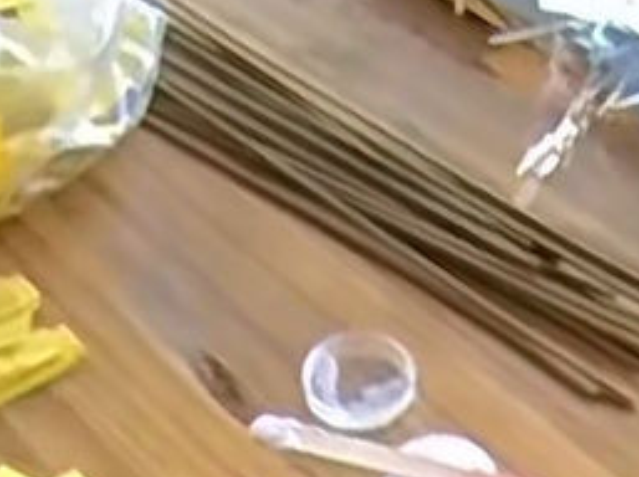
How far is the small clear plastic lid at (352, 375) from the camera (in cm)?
54.3
